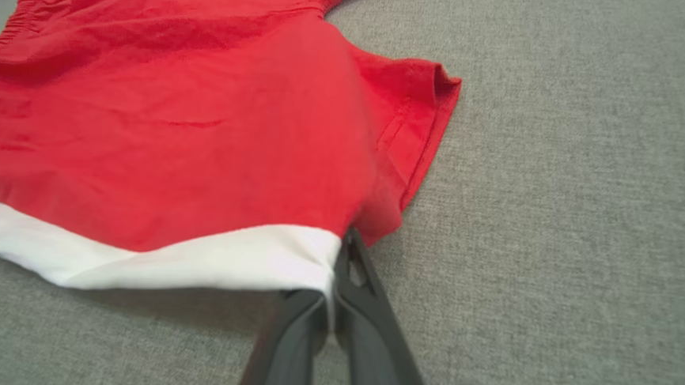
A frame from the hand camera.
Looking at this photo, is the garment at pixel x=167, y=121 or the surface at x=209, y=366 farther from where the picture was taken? Farther: the garment at pixel x=167, y=121
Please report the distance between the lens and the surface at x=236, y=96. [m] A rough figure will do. Looks like 0.19 metres.
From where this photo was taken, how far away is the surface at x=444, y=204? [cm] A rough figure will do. Its depth is about 15 centimetres.
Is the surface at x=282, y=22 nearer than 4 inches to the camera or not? No
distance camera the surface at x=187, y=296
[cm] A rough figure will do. Maybe 14 centimetres.
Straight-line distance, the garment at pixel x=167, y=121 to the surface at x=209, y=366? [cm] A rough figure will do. It comes to 12 centimetres.
